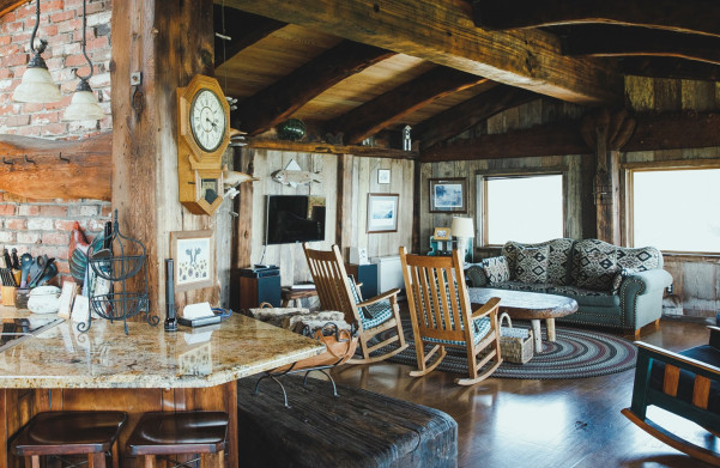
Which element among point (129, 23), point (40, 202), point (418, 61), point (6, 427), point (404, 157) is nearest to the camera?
point (6, 427)

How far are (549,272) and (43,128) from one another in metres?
5.62

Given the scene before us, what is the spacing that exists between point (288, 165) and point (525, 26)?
355cm

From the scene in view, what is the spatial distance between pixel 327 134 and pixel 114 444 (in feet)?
18.9

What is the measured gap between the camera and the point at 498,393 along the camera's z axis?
4300 mm

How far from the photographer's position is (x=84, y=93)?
253cm

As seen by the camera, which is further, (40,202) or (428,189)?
(428,189)

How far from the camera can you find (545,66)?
541cm

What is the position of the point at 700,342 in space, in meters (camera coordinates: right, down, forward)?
(3.14, 1.00, 5.72)

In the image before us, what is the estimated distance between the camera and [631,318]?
6026 millimetres

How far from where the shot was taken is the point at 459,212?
866 cm

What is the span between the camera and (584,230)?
7.67 metres

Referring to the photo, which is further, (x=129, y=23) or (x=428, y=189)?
(x=428, y=189)

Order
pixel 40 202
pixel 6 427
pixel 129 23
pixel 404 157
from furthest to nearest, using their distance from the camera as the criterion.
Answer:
pixel 404 157
pixel 40 202
pixel 129 23
pixel 6 427

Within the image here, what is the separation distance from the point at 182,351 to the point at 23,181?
64.1 inches

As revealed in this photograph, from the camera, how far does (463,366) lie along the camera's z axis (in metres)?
4.94

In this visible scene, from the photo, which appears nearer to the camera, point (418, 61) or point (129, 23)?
point (129, 23)

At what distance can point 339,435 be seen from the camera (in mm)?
2448

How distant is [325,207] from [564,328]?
317 centimetres

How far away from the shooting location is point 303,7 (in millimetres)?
3291

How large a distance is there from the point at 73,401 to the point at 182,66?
1.51 meters

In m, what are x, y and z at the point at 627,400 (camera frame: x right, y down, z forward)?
(1.81, 1.13, 4.19)

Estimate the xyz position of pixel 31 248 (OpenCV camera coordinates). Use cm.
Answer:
(-186, 8, 319)
